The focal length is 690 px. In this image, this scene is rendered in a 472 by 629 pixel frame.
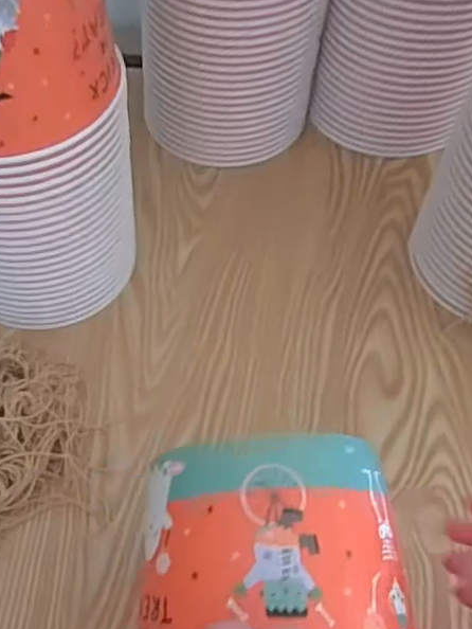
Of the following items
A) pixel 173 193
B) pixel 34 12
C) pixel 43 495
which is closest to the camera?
pixel 34 12

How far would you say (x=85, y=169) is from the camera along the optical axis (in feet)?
1.80

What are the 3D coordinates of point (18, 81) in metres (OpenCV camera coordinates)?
(-0.130, -0.134, 0.427)

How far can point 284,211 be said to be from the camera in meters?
0.69

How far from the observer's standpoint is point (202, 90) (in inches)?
26.57

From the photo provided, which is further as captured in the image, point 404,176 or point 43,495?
point 404,176

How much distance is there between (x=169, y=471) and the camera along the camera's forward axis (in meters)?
0.35

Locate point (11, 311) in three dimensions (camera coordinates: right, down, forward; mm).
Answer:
(-186, -2, 564)

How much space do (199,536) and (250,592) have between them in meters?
0.04

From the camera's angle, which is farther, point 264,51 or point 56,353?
point 264,51

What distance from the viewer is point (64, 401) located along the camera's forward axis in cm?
50.8

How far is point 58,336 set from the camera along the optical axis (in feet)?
1.90

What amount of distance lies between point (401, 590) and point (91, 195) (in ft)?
1.24

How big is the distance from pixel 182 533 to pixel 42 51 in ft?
0.94

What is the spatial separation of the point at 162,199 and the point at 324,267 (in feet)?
0.55

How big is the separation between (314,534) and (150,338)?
0.997 feet

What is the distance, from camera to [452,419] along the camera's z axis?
559mm

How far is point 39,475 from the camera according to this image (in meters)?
0.48

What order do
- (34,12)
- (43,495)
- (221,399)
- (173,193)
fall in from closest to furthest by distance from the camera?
(34,12) < (43,495) < (221,399) < (173,193)

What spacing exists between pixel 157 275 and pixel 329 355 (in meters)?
0.17

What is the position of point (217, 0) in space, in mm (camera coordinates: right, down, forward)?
(-20, -252, 635)

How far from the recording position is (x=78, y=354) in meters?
0.57

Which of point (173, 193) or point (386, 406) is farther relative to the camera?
point (173, 193)
